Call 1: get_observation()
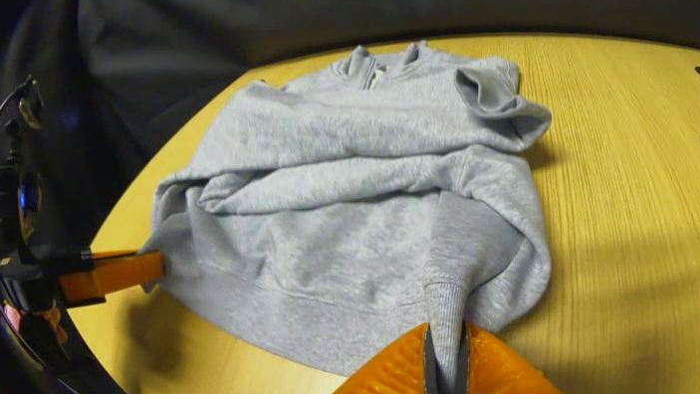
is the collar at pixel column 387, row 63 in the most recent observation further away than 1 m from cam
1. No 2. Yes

1. No

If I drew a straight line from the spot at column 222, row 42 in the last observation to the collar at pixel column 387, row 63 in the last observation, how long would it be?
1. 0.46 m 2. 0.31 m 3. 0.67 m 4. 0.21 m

1. 0.46 m

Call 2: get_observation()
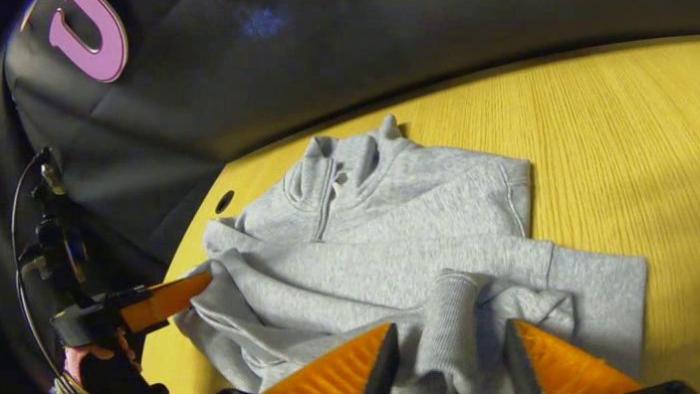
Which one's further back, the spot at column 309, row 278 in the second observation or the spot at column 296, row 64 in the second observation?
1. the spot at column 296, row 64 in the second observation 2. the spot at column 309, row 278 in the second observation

1. the spot at column 296, row 64 in the second observation

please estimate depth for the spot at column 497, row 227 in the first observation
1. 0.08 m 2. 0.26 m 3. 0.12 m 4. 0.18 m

4. 0.18 m

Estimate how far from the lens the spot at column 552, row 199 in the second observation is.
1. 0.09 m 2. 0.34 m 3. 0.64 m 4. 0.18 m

4. 0.18 m

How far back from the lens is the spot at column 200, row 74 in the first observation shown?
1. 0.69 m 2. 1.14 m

1. 0.69 m

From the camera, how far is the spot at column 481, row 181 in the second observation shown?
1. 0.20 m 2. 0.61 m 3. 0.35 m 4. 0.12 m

1. 0.20 m

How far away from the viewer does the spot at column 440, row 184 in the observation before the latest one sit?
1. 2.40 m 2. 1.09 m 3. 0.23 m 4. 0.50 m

3. 0.23 m

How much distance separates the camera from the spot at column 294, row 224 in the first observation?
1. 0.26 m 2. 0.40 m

1. 0.26 m

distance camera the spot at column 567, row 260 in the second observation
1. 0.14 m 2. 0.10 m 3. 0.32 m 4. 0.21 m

1. 0.14 m

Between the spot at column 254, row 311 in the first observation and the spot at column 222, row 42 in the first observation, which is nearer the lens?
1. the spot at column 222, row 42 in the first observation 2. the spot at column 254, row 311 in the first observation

2. the spot at column 254, row 311 in the first observation

